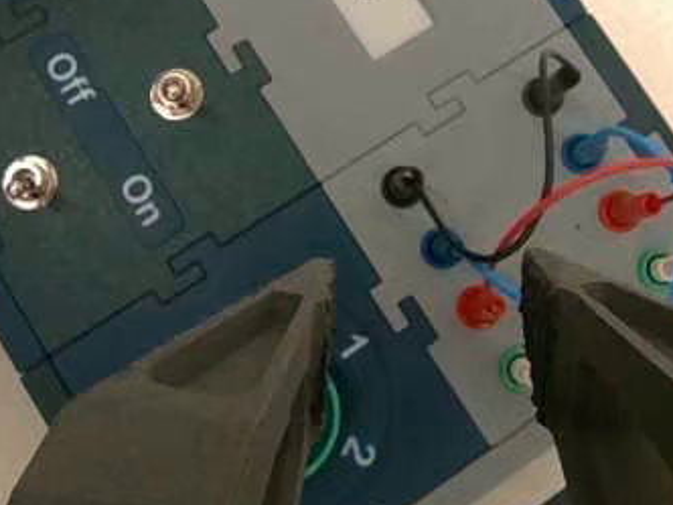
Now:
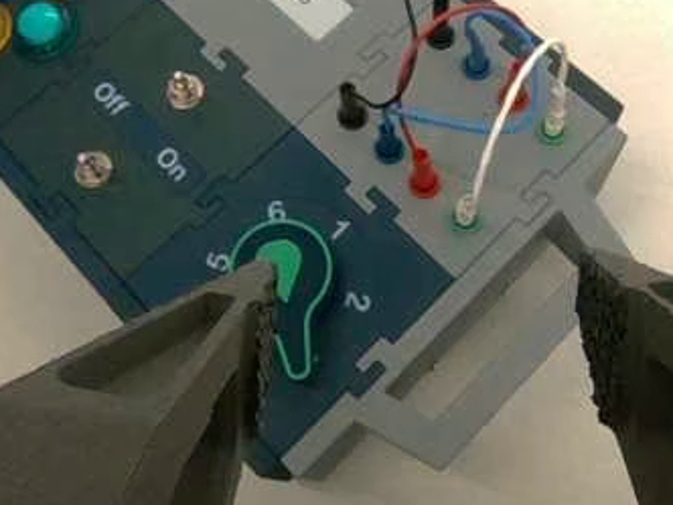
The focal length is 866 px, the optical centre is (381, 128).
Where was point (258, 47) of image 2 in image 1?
[290, 50]
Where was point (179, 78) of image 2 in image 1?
[172, 73]
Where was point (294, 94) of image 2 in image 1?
[329, 134]
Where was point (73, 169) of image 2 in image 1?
[2, 175]
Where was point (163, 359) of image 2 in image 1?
on the gripper
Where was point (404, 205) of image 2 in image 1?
[445, 331]
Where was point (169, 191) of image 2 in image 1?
[132, 239]
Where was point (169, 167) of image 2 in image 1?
[137, 202]
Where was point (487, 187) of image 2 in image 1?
hidden
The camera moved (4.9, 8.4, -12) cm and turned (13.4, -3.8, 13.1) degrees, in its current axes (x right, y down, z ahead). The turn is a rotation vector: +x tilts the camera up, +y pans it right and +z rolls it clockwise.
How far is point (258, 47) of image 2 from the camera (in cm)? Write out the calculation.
In image 1: (290, 50)
Lens distortion: small
Corrected for the turn = (290, 50) rotated by (-13.4, 3.8, -13.1) degrees = (355, 268)
Shift in y = 268 - 47 = 221 px
Pixels from centre = 268 - 128 = 140 px
Depth = (focal length × move down - pixels from centre × move ahead) / shift = (866 × 8.4 - 140 × (-12)) / 221 = (7274.4 - (-1680)) / 221 = 8954.4 / 221 = 40.5 cm
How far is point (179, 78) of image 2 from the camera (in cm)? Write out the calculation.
In image 1: (172, 73)
Lens distortion: small
Corrected for the turn = (172, 73) rotated by (-13.4, 3.8, -13.1) degrees = (245, 318)
Shift in y = 318 - 78 = 240 px
Pixels from centre = 318 - 128 = 190 px
Depth = (focal length × move down - pixels from centre × move ahead) / shift = (866 × 8.4 - 190 × (-12)) / 240 = (7274.4 - (-2280)) / 240 = 9554.4 / 240 = 39.8 cm
